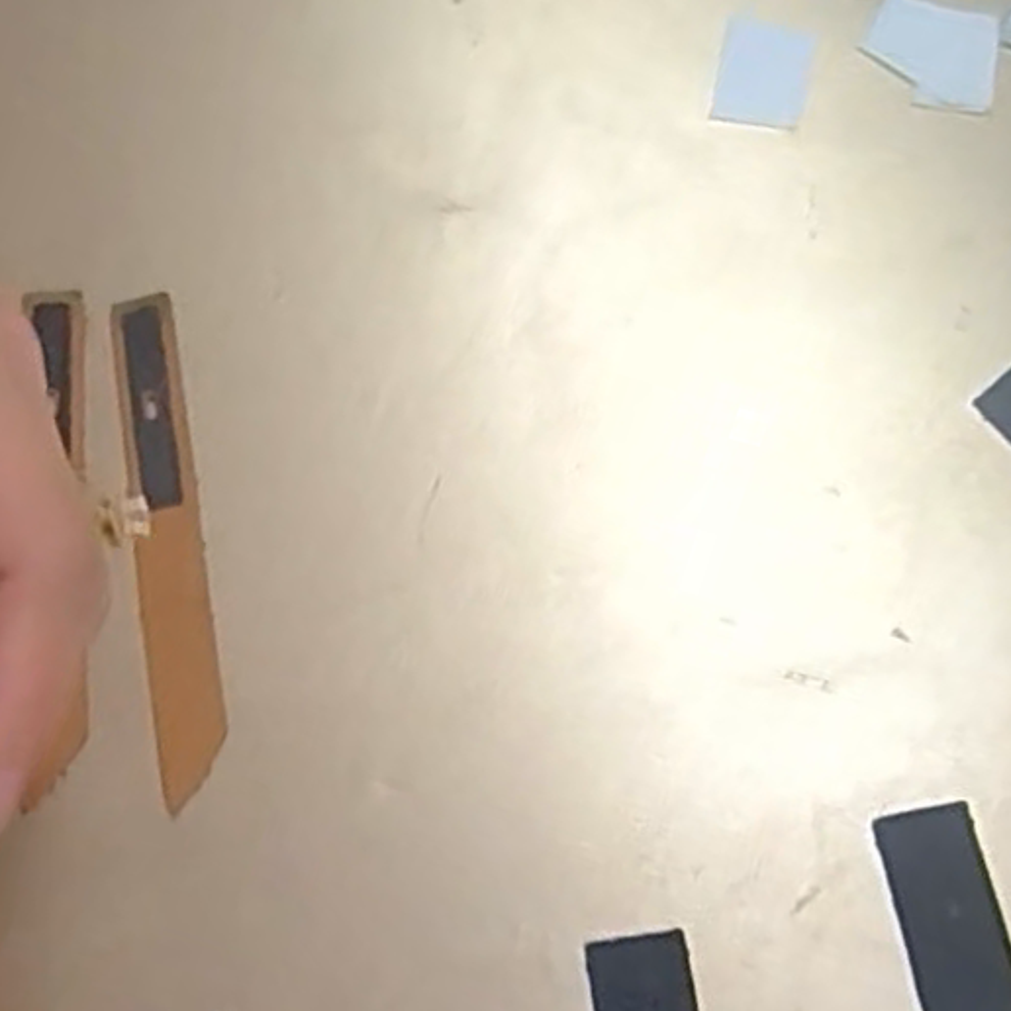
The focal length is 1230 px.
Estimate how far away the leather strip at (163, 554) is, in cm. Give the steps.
Endpoints: (136, 299), (199, 791)
Actual size ≈ 12.1 cm
Apparent size = √((199 − 136)² + (791 − 299)²) = 496 px
Distance = focal length × actual size / apparent size = 1230 × 12.1 / 496 = 30.0 cm
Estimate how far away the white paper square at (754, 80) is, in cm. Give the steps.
Endpoints: (773, 23), (751, 126)
Actual size ≈ 2.9 cm
Apparent size = √((773 − 751)² + (126 − 23)²) = 105 px
Distance = focal length × actual size / apparent size = 1230 × 2.9 / 105 = 34.0 cm
